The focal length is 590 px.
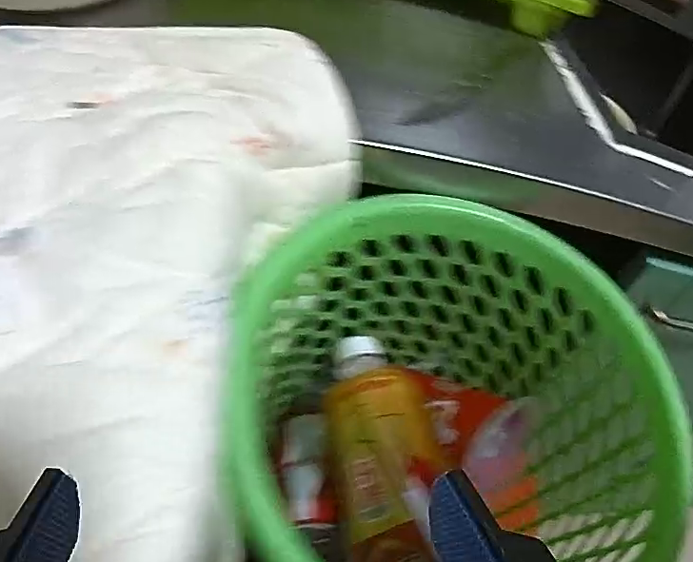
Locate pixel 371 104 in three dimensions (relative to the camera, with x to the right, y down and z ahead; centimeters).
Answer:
(1.8, -11.0, 35.6)

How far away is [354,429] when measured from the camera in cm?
33.2

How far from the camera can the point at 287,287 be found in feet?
1.013

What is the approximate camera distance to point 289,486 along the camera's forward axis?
34.4 centimetres

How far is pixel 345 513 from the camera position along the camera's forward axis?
30.8cm

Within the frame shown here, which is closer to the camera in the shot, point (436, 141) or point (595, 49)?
point (436, 141)

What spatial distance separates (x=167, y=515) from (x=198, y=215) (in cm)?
12.8

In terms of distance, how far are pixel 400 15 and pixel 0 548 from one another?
18.63 inches

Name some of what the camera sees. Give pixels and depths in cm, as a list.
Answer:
- basket (660,397): 31.2 cm
- bottle (379,462): 31.3 cm

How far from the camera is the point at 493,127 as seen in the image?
37.6 centimetres

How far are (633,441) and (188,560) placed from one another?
10.95 inches

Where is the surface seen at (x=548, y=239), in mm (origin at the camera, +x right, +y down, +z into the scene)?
(129, -28, 358)

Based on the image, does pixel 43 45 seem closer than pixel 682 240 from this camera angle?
Yes

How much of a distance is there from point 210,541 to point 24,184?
6.87 inches

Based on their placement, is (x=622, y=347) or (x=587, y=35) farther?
(x=587, y=35)

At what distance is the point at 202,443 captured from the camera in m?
0.192

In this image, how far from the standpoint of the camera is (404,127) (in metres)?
0.347

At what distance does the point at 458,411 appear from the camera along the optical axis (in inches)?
14.78
